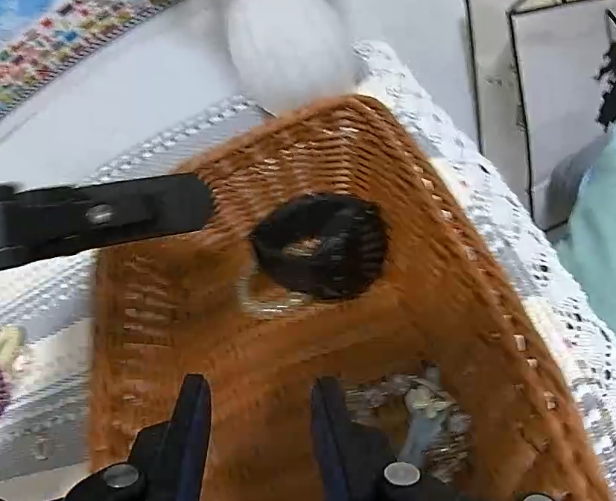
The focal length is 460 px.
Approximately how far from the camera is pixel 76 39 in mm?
354

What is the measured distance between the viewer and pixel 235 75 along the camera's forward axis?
423 mm

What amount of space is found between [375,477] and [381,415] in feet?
0.39

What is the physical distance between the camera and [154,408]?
21.7 centimetres

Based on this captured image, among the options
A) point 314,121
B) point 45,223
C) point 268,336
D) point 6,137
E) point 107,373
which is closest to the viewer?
point 45,223

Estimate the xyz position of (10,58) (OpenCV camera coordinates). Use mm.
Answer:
(-278, -190, 343)

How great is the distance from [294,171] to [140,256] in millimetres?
113

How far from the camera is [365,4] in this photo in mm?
396

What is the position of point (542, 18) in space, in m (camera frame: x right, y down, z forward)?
(0.203, -0.196, 0.316)

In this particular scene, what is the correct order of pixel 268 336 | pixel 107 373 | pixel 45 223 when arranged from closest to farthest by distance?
pixel 45 223, pixel 107 373, pixel 268 336

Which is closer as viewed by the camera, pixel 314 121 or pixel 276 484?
pixel 276 484

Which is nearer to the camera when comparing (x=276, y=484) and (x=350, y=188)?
(x=276, y=484)

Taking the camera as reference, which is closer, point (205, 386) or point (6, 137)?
point (205, 386)

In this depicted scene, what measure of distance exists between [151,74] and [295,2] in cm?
18.2

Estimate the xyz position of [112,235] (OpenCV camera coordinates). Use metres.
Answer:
(-0.057, -0.005, 0.125)

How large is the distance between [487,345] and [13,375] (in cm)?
37.1

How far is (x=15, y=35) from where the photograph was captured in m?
0.33

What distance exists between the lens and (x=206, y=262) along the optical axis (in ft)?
0.99

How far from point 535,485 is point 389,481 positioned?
98 millimetres

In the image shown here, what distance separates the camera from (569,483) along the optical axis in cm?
11.7

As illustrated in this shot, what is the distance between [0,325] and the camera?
38.0 cm

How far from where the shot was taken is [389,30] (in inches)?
16.52

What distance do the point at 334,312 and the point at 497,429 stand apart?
4.20 inches
